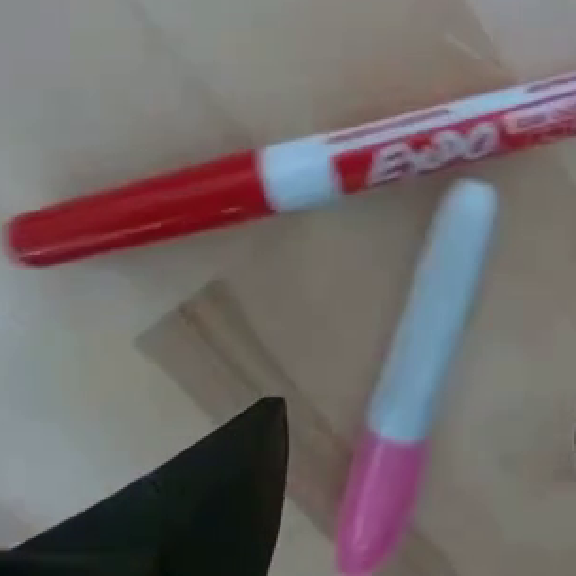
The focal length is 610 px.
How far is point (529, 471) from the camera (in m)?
0.132
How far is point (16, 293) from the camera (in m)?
0.119
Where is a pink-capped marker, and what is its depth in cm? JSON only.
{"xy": [420, 372], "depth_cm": 11.8}
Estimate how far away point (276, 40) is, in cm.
10.1
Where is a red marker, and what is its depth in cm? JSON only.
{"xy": [337, 165], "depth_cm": 9.9}
